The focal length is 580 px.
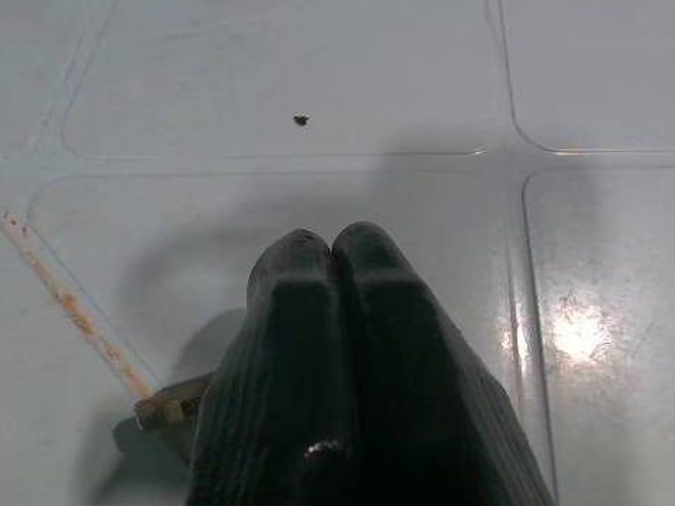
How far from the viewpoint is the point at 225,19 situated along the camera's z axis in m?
0.14

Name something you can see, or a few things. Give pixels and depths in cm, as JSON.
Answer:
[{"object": "keys", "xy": [166, 409], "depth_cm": 10.9}]

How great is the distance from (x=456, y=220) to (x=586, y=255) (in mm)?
28

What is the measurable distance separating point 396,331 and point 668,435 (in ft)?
0.24

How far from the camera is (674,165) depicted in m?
0.14

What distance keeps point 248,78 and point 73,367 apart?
8.6cm

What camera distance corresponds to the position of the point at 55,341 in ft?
0.38

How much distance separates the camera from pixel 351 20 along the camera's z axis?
0.547 ft

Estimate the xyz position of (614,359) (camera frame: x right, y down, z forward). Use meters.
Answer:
(0.054, 0.020, 0.119)

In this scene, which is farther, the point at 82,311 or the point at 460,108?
the point at 460,108

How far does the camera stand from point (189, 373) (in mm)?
115

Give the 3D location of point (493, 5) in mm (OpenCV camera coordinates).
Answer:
(48, -76, 178)

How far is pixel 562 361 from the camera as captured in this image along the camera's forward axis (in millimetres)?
118

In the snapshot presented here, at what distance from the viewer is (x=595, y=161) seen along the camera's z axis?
14.4 centimetres

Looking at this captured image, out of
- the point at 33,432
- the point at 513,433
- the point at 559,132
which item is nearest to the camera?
the point at 513,433

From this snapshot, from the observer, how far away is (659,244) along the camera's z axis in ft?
0.43

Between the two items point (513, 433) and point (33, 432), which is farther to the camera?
point (33, 432)

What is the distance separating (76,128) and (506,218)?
0.10m
